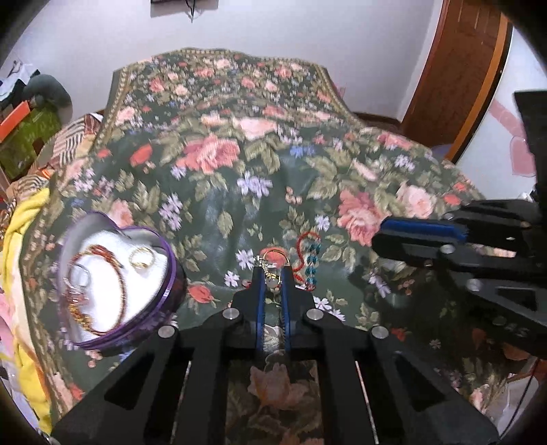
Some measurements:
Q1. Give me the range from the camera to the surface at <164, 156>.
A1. 18.1 cm

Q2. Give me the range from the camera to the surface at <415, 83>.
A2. 140.8 cm

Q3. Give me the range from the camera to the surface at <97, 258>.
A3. 11.1 cm

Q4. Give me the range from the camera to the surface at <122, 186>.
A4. 17.2 cm

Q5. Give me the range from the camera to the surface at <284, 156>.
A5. 20.2 cm

